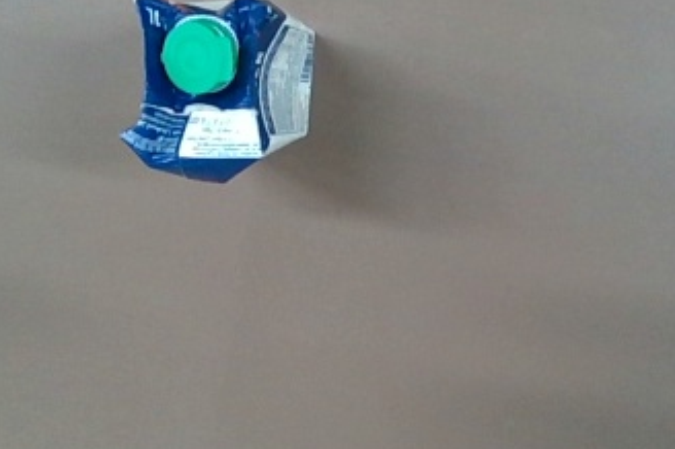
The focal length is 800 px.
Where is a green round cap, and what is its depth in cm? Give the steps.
Location: (196, 52)
Edges: (199, 15), (199, 95)
Apparent size = 95 − 15 = 80 px
Physical size ≈ 3.4 cm
Distance from the camera = focal length × physical size ÷ apparent size = 800 × 3.4 ÷ 80 = 34.0 cm
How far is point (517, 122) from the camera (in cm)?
53.3
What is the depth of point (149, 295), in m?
0.564
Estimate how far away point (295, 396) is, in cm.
57.4
